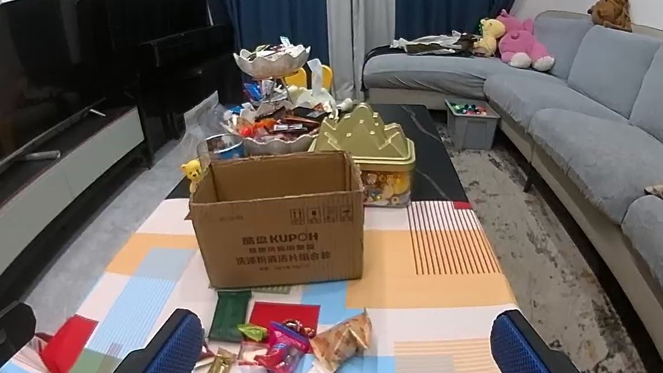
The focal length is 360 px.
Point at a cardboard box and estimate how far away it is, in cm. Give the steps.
Pixel: (285, 218)
Opposite edges: (194, 227), (363, 212)
Apparent span = √((363 − 194)² + (227 − 212)²) = 170 px
Real span ≈ 22.6 cm
Distance from the camera = focal length × real span ÷ apparent span = 360 × 22.6 ÷ 170 = 47.9 cm
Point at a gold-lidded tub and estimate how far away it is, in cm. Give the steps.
Pixel: (381, 150)
Opposite edges: (337, 120), (410, 192)
Apparent span = √((410 − 337)² + (192 − 120)²) = 103 px
Real span ≈ 19.8 cm
Distance from the camera = focal length × real span ÷ apparent span = 360 × 19.8 ÷ 103 = 69.2 cm
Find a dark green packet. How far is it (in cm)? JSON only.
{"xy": [230, 312], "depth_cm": 46.6}
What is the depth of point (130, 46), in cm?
163.3
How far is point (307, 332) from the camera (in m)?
0.44
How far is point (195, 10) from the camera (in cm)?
244.2
